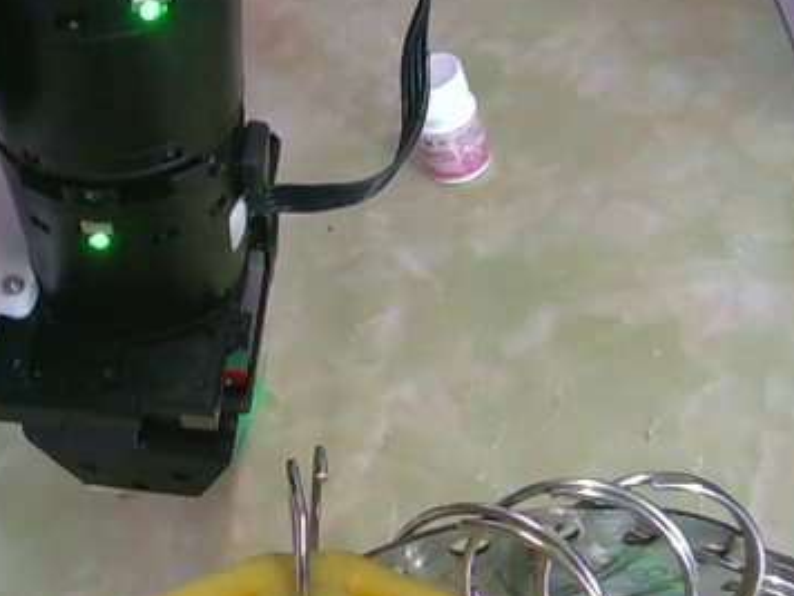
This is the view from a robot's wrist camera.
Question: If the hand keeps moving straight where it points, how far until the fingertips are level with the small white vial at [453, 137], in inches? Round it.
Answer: ~11 in

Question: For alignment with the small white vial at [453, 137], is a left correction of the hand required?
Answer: no

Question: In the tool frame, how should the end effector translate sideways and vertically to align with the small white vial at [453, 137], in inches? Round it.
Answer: 2 in right / 2 in down

